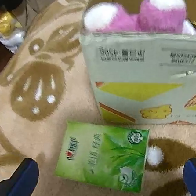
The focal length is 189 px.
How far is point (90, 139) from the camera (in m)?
0.155
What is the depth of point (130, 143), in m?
0.149
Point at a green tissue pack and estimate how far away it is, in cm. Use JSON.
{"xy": [103, 156], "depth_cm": 14.7}
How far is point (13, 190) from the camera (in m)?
0.074
